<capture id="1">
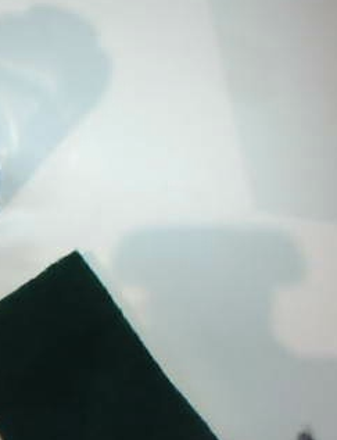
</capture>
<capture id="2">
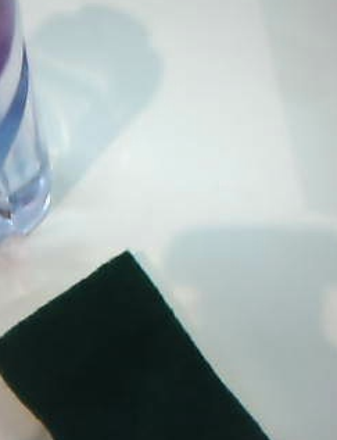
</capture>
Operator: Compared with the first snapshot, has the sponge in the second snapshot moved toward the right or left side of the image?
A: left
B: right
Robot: B
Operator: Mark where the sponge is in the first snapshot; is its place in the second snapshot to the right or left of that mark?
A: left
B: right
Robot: B
